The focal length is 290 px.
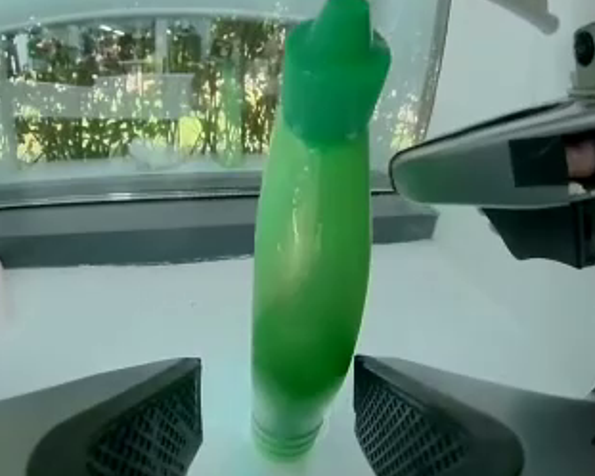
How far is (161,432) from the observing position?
6.9cm

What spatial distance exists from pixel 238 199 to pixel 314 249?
327mm

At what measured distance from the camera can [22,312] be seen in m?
0.247

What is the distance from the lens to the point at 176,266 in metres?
0.350

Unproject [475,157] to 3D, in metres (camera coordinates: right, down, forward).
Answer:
(0.077, -0.034, 0.112)

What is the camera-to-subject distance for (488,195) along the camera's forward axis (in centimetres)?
11.6

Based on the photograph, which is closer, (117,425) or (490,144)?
(117,425)

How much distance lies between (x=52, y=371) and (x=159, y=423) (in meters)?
0.250

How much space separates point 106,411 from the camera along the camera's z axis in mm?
52

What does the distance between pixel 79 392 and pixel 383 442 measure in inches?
3.49

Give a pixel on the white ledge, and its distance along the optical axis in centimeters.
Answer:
(37,320), 24.6 centimeters

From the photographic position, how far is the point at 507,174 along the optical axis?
10.6 centimetres

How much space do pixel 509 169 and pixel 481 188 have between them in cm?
1.6

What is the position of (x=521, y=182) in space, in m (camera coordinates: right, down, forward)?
(0.094, -0.022, 0.103)

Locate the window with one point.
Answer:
(54, 115)

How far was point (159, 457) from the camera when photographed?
0.068 meters

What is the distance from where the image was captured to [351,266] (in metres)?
0.087

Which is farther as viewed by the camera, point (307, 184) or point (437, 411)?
point (307, 184)

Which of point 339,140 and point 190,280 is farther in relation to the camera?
point 190,280
